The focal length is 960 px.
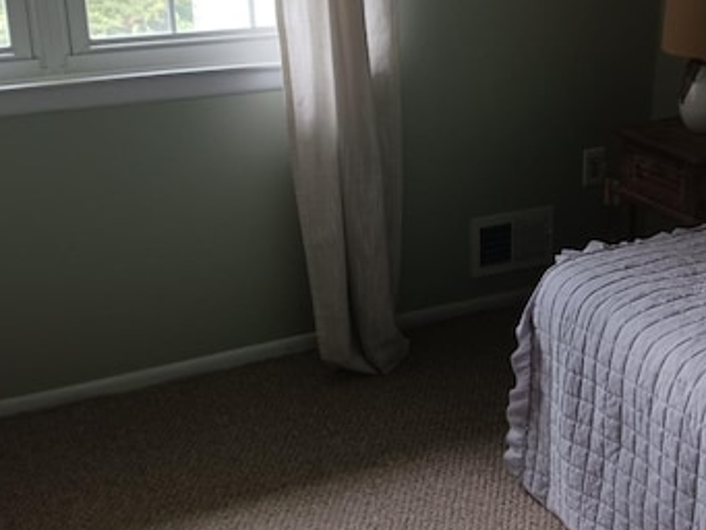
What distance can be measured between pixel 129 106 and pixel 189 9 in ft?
0.99

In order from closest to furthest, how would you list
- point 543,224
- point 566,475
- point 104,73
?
point 566,475 → point 104,73 → point 543,224

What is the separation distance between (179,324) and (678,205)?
1.37m

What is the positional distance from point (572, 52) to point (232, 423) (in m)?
1.46

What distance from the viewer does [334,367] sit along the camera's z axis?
2728 millimetres

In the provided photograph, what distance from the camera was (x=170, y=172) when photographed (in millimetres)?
2521

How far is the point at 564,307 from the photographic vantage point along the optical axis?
1.97 m

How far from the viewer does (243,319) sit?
275 cm

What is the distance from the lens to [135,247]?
8.40 feet

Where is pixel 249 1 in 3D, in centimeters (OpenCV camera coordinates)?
(-27, -70, 252)

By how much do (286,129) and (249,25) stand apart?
0.29m

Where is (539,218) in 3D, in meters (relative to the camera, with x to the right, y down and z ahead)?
(0.59, -0.15, 2.99)

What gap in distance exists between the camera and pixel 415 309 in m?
2.95

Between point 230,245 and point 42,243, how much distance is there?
0.48 m

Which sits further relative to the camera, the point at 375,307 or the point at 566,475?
the point at 375,307

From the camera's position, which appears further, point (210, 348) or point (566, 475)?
point (210, 348)

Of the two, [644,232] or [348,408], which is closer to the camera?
[348,408]

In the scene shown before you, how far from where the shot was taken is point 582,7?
9.12ft

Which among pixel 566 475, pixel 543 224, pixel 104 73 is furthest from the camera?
pixel 543 224

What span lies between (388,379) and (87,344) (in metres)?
0.81

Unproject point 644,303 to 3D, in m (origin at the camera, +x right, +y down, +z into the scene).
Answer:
(0.58, 0.08, 1.87)

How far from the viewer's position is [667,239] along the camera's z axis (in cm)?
215

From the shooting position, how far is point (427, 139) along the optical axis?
275 cm
